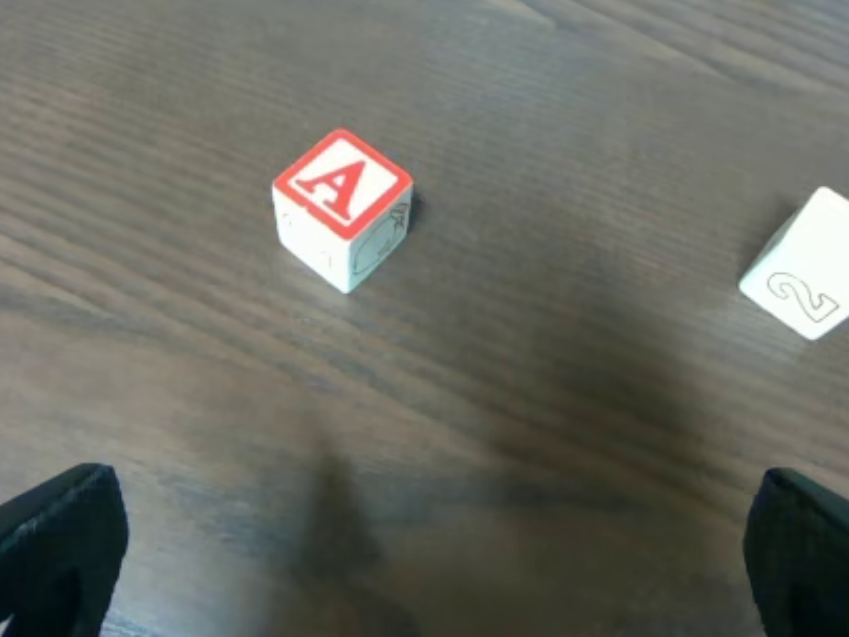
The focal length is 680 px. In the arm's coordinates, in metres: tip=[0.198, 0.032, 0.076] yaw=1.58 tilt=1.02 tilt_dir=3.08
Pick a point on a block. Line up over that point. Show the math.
Block: pixel (829, 258)
Going straight down, the gripper lands at: (385, 582)
Offset right in the image ≈ 0.127 m
Offset up in the image ≈ 0.086 m
Image right, in the arm's axes = (cos(yaw), sin(yaw)) = (cos(1.58), sin(1.58)) = (-0.009, 1.000)
Image up, in the arm's axes = (-sin(yaw), cos(yaw)) = (-1.000, -0.009)
Move = offset right · image right + offset up · image up = 0.127 · (-0.009, 1.000) + 0.086 · (-1.000, -0.009) = (-0.087, 0.126) m
Goal = tip + move = (0.198, 0.032) + (-0.087, 0.126) = (0.111, 0.158) m
Length of the move = √((-0.087)² + 0.126²) = 0.153 m
Lined up before moving (within 0.02 m)? 0.153 ≥ 0.02, so no
